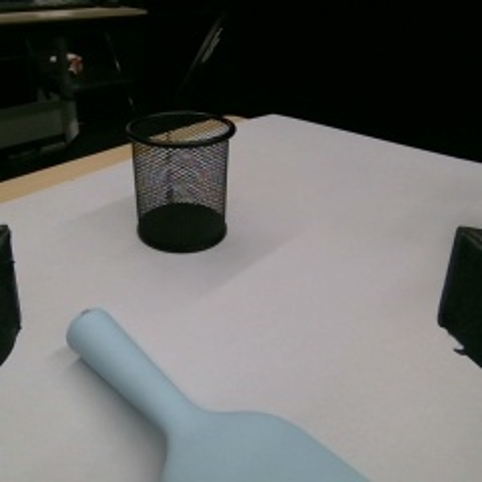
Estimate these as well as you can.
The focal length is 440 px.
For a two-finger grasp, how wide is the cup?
0.075 m
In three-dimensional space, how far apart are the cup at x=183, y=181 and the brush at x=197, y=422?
0.198 m
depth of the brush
0.194 m
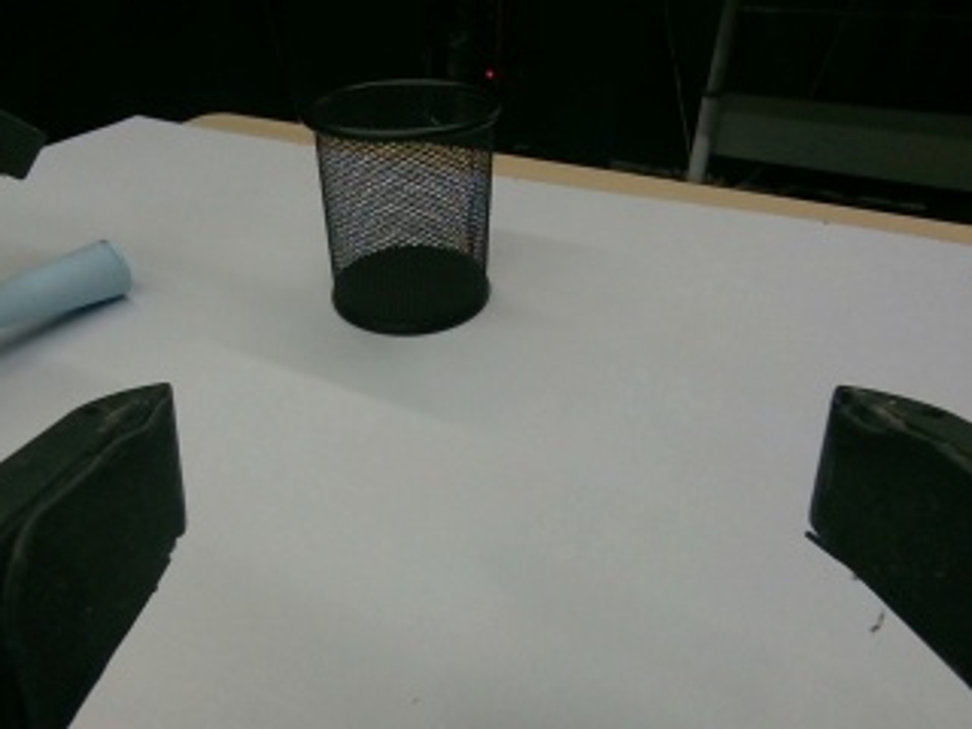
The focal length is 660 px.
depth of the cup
0.280 m
